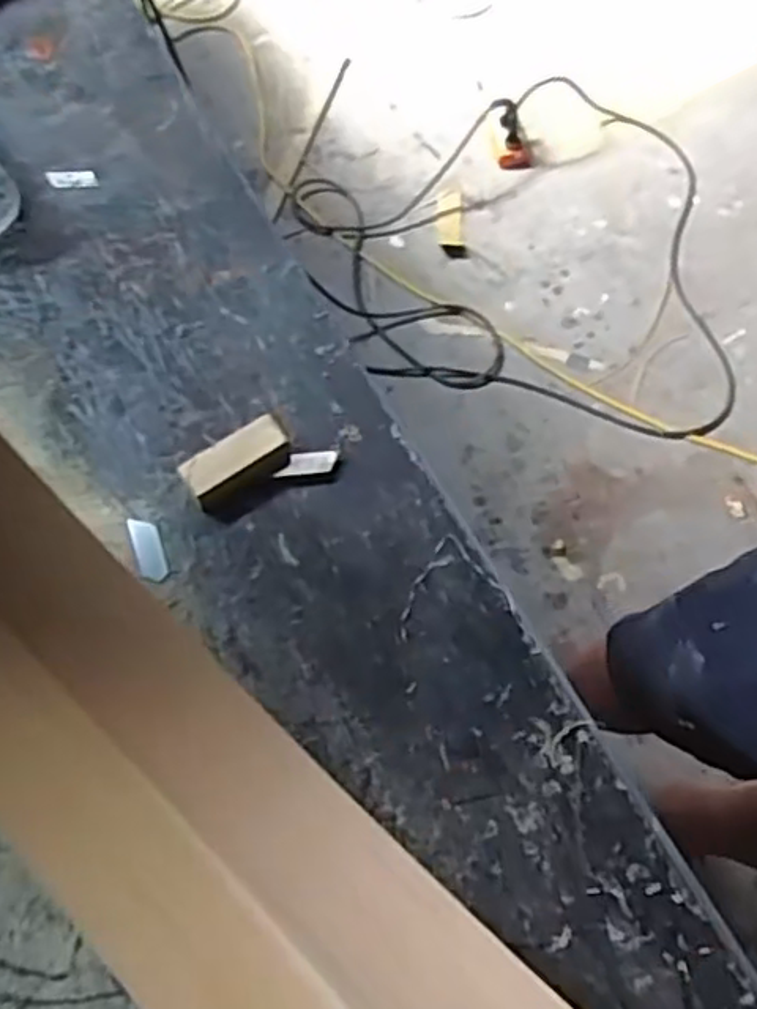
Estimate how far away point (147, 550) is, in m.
0.63
